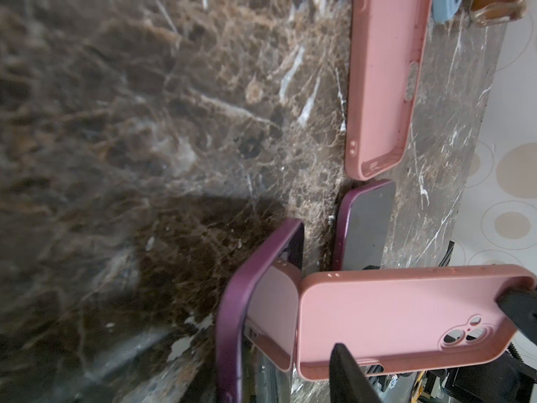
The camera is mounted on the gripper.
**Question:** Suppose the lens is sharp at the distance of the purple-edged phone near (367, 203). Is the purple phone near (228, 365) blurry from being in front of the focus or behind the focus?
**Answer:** in front of the focus

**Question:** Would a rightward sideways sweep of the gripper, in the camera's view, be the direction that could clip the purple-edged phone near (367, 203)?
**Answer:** yes

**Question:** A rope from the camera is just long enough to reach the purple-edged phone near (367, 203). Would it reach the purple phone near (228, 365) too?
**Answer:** yes

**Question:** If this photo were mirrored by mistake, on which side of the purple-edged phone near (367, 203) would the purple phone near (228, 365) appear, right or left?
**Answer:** right

